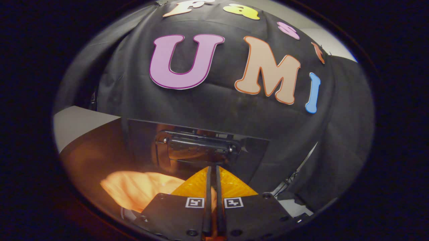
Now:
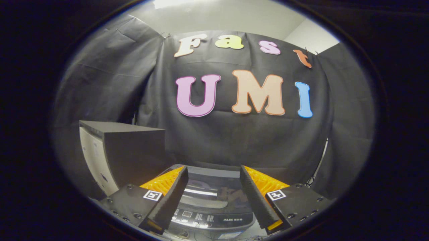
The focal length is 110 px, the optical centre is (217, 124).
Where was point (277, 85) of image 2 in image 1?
[293, 69]
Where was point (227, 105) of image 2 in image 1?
[227, 78]
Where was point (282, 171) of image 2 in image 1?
[273, 167]
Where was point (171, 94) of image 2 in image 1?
[144, 57]
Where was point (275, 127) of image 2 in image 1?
[280, 118]
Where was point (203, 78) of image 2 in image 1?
[196, 37]
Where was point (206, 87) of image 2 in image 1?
[199, 49]
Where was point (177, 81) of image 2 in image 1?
[156, 41]
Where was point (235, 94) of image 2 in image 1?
[243, 65]
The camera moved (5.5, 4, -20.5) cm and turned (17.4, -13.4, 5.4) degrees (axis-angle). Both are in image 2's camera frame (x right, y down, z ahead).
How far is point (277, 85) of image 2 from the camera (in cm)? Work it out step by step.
Same point in image 1: (293, 69)
Lens distortion: too large to triangulate
Estimated depth ≈ 54.7 cm
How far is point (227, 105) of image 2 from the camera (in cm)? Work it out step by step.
Same point in image 1: (227, 78)
Lens distortion: too large to triangulate
Estimated depth ≈ 59.5 cm
